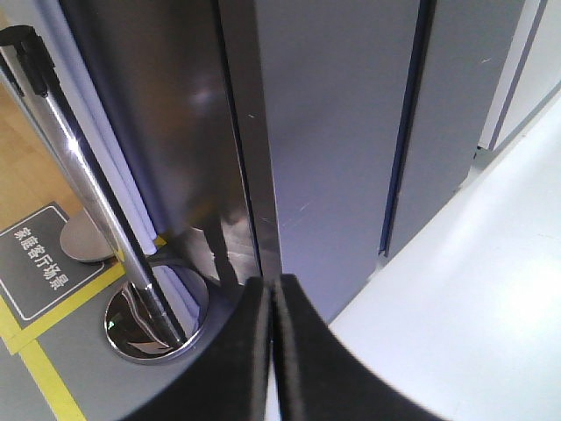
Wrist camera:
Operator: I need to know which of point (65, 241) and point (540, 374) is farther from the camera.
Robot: Point (65, 241)
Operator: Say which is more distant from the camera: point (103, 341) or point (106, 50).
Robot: Point (103, 341)
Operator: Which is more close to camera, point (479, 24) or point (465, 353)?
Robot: Point (479, 24)
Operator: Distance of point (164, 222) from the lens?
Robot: Around 128.8 centimetres
